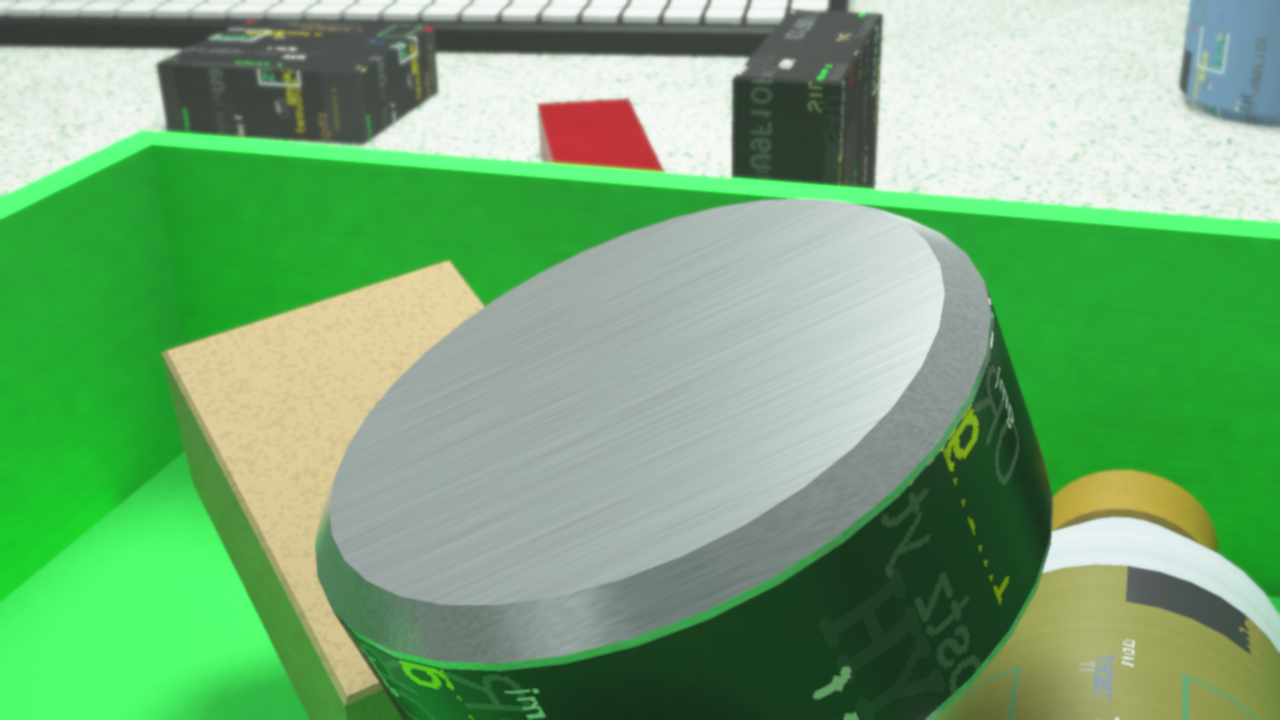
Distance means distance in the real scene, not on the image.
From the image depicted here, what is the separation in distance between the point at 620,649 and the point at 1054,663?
0.244 feet

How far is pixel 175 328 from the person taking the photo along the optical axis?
34.1cm

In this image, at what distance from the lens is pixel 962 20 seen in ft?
2.435

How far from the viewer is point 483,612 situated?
0.149 m

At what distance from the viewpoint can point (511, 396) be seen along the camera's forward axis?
7.24 inches

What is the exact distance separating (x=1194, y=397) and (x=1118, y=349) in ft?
0.053

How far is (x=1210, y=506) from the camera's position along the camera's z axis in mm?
284

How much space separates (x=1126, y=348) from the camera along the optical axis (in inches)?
10.89

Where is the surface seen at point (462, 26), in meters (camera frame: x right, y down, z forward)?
(-0.082, -0.154, 0.696)

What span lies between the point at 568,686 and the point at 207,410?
0.113 metres

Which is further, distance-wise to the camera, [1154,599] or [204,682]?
[204,682]

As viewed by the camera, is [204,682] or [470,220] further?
[470,220]

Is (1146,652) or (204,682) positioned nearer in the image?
(1146,652)

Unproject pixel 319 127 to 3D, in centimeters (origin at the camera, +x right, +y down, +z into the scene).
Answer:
(-12.2, -8.9, 57.6)

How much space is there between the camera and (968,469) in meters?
0.154

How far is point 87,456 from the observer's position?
1.037 ft

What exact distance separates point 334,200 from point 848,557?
0.651 feet

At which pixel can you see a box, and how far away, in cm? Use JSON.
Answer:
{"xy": [299, 81], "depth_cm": 57.0}
